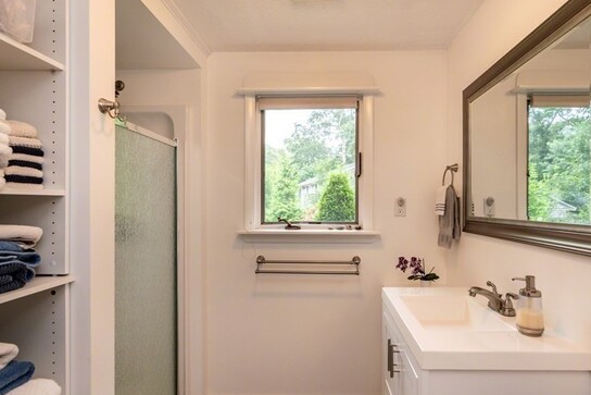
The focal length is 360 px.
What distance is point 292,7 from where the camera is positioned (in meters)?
1.75

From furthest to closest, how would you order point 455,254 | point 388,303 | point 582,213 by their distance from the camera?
point 455,254 > point 388,303 > point 582,213

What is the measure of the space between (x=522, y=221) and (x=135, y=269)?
1.60 meters

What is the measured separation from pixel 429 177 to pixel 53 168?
6.21 ft

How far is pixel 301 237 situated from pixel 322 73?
1.00m

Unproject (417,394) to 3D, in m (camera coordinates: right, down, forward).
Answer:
(0.38, 0.61, 1.11)

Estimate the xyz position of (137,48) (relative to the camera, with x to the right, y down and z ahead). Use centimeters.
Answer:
(-83, -78, 192)

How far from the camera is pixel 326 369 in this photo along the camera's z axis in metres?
2.21

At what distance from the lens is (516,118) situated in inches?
54.3

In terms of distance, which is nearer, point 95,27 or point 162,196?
point 95,27

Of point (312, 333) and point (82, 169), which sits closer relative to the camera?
point (82, 169)

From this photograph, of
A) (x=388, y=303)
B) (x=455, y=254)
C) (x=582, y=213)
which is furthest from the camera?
(x=455, y=254)

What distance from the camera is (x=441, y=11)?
1.80 metres

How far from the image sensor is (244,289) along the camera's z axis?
223 centimetres

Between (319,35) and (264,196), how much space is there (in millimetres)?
992

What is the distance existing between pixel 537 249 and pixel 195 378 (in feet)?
6.28

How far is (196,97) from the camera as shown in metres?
2.17

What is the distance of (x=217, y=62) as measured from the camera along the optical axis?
2.25 meters

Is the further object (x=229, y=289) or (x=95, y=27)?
(x=229, y=289)

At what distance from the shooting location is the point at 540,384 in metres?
1.03

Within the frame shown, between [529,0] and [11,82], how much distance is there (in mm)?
1761

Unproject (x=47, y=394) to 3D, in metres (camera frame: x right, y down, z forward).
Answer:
(-0.64, 0.51, 0.93)

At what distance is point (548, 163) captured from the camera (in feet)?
3.88
